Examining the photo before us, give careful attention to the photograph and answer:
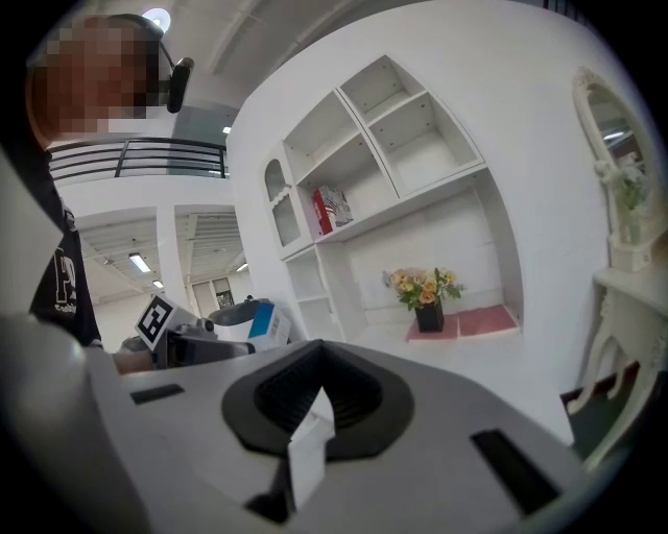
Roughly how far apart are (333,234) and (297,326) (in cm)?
99.9

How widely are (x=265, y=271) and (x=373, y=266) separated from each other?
3.664 feet

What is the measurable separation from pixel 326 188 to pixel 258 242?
3.512ft

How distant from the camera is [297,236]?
79.8cm

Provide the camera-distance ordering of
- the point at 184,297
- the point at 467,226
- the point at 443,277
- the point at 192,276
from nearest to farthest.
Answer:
the point at 443,277 < the point at 467,226 < the point at 184,297 < the point at 192,276

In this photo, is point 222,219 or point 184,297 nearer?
point 184,297

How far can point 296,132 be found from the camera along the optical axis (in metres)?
0.711

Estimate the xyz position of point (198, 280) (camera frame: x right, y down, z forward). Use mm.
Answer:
(-5123, 554, 5227)

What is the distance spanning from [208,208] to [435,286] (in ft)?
7.837

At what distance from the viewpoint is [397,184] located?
45.8 cm

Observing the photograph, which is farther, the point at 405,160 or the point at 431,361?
the point at 405,160

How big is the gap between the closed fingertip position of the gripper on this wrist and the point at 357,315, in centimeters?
75.4

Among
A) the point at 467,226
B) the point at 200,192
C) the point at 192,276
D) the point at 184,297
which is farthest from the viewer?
the point at 192,276

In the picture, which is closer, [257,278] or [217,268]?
[257,278]

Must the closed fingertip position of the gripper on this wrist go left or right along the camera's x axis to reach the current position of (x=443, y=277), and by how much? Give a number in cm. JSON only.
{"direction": "right", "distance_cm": 33.2}

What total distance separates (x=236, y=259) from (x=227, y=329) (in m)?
4.739

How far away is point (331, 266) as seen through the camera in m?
0.762

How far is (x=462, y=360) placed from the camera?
334mm

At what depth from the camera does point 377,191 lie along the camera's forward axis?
72.5 cm

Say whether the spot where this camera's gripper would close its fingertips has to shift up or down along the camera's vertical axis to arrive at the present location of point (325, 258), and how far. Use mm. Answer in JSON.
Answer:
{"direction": "up", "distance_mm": 91}

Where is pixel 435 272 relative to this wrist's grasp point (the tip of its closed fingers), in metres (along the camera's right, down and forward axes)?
(0.332, -0.033, 0.318)

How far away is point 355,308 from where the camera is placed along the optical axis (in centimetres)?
81.7

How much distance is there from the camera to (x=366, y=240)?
0.819m

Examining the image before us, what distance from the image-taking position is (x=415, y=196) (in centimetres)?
43.8

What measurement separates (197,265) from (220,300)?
104.83 inches

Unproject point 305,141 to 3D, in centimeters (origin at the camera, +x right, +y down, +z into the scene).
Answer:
(-13.5, -73.9, 78.7)

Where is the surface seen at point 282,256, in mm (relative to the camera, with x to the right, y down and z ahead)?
(-262, -57, 879)
